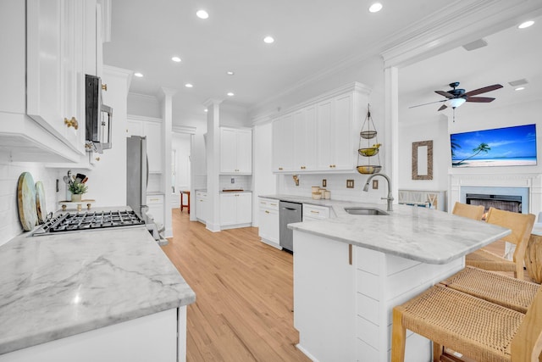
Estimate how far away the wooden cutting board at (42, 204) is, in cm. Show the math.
Endpoints: (39, 181), (42, 222)
Physical size ≈ 28.7 cm
Size in the image = √((42 - 39)² + (222 - 181)²) = 41 px
Focal length ≈ 250 px
Distance from the camera = focal length × physical size / size in the image = 250 × 28.7 / 41 = 175.0 cm
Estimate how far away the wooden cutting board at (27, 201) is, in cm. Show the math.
Endpoints: (24, 172), (28, 231)
Physical size ≈ 35.2 cm
Size in the image = √((28 - 24)² + (231 - 172)²) = 59 px
Distance from the camera = focal length × physical size / size in the image = 250 × 35.2 / 59 = 149.2 cm
